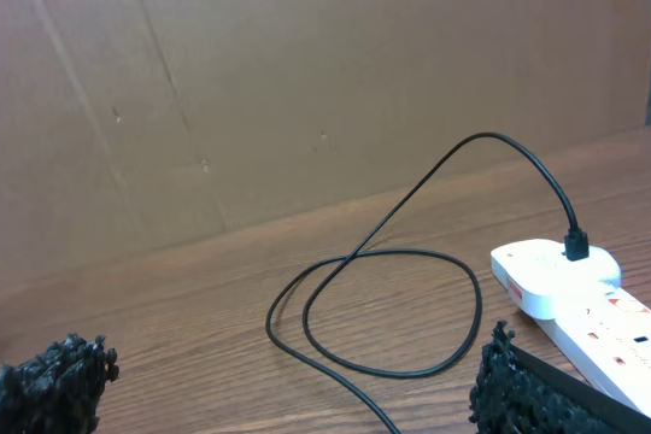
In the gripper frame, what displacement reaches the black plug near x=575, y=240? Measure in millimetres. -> Move the gripper 226 mm right, 78 mm down and 208 mm forward.
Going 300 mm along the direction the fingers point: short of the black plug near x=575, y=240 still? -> no
